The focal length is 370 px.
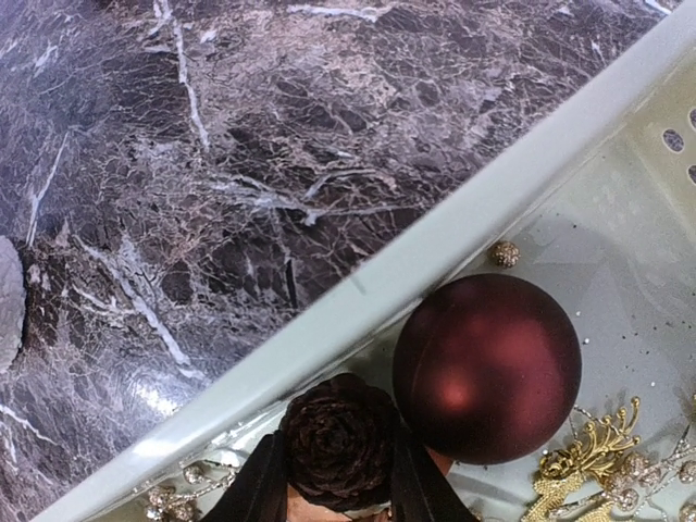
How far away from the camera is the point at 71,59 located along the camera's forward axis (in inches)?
6.83

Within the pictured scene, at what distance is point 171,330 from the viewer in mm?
140

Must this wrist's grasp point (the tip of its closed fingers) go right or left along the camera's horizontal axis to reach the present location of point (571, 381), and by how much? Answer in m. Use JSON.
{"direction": "right", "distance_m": 0.055}

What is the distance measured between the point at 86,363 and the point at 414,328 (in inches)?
6.27

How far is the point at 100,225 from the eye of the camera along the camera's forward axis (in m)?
0.152

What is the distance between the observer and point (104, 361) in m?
0.147

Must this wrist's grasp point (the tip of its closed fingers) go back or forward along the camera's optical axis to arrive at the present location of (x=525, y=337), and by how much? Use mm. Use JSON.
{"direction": "back", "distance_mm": 20}

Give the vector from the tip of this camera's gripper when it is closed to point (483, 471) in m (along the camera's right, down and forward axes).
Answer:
(0.050, 0.021, 0.016)

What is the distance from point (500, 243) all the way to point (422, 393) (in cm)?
5.9

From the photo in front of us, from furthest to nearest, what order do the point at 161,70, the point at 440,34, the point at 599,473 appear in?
the point at 161,70 → the point at 440,34 → the point at 599,473

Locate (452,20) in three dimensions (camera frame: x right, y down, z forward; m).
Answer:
(0.046, -0.097, 0.124)

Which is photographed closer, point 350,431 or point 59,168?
point 350,431

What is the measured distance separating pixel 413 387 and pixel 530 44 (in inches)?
5.27

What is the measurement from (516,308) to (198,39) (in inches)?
6.87

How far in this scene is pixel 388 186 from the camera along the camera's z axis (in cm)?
12.5

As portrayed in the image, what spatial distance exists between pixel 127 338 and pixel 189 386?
1.49 inches

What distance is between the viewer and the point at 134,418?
5.57 inches

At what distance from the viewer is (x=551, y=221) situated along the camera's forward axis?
0.366 feet

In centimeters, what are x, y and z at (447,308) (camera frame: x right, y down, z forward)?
(2.5, 1.0, 8.2)

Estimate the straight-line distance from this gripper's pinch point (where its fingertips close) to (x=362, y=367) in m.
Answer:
0.033

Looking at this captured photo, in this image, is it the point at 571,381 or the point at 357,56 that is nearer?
the point at 571,381

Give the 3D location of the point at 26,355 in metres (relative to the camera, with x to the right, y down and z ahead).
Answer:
(-0.184, 0.055, 0.162)

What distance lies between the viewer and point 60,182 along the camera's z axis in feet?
0.535

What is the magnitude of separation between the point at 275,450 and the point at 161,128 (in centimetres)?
14.1

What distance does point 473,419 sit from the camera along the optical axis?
7.4 cm

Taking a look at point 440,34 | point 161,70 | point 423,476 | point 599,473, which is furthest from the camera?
point 161,70

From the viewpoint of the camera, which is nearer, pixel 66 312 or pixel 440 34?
pixel 440 34
